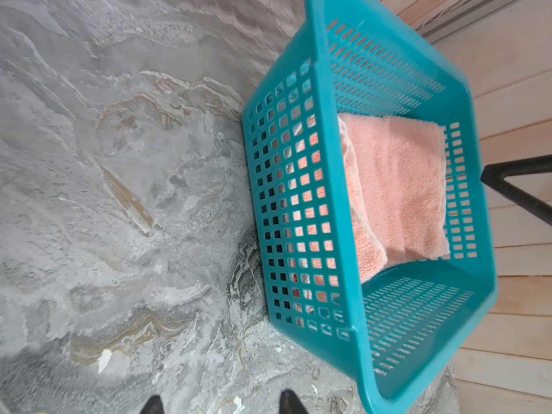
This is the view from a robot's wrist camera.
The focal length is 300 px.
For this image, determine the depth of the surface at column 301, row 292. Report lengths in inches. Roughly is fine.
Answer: 9
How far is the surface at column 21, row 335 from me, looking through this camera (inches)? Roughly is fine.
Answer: 5
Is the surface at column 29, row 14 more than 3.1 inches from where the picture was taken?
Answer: Yep
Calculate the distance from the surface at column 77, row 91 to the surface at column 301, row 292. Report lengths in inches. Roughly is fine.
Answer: 8
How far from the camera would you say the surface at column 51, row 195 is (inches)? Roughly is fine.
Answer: 6
